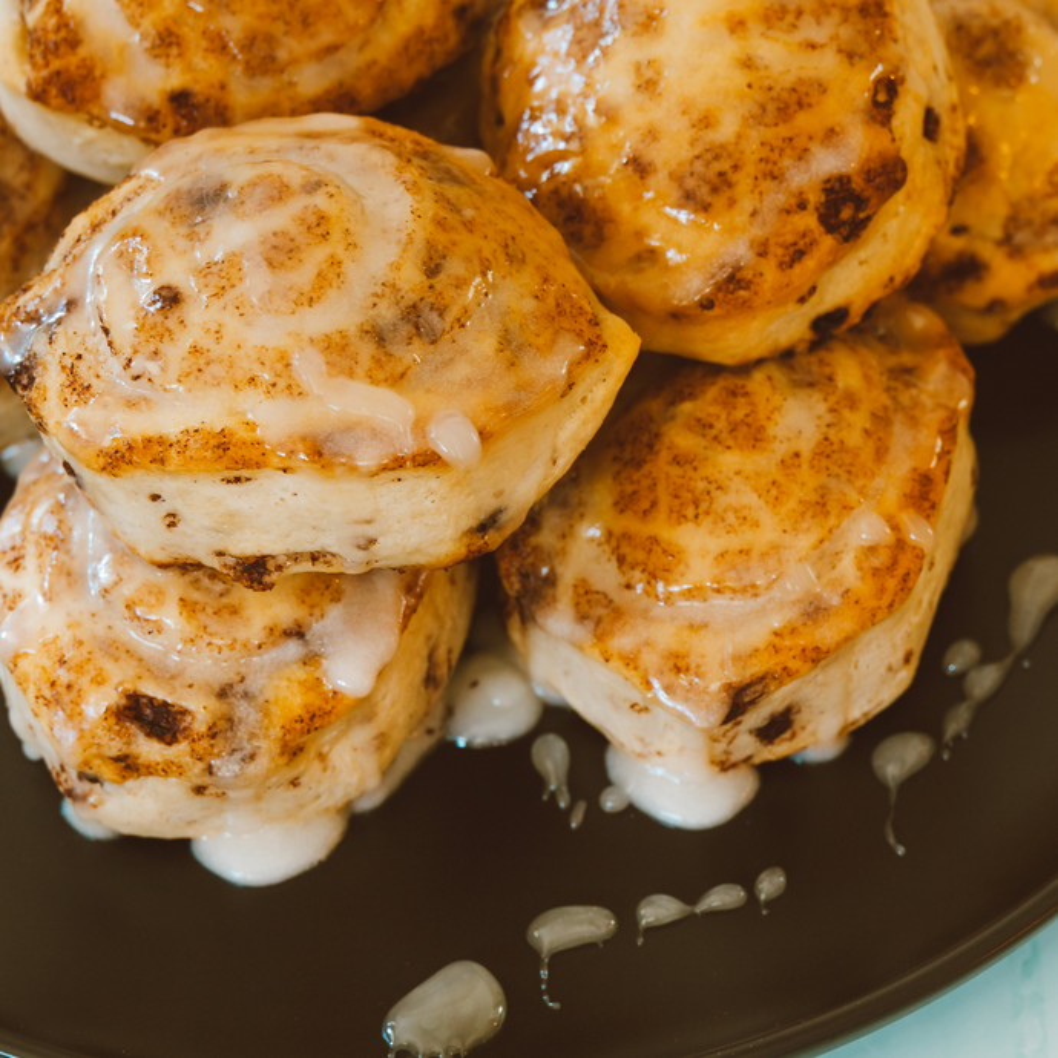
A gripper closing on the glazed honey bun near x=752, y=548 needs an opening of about 6.9 cm.
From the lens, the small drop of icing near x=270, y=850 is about 23.0 cm away.
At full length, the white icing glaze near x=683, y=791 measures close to 1.9 cm.
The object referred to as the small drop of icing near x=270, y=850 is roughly 1.9 cm long.
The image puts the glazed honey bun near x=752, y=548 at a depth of 22.1 cm.
